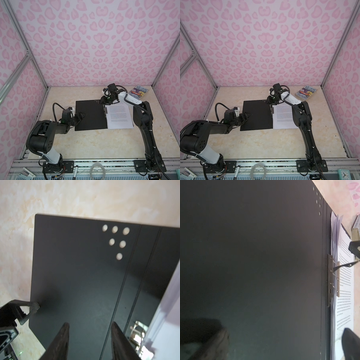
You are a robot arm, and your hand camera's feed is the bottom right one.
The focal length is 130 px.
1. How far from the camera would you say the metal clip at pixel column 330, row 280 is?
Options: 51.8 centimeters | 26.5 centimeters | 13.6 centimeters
26.5 centimeters
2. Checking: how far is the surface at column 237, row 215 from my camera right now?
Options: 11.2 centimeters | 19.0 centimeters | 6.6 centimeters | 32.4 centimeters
11.2 centimeters
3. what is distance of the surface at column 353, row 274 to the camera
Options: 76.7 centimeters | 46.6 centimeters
46.6 centimeters
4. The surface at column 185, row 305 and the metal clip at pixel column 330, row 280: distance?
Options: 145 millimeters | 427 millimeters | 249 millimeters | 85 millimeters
249 millimeters
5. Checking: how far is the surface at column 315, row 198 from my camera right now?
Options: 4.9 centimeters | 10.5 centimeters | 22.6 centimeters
22.6 centimeters
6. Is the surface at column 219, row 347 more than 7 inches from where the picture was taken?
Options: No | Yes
No
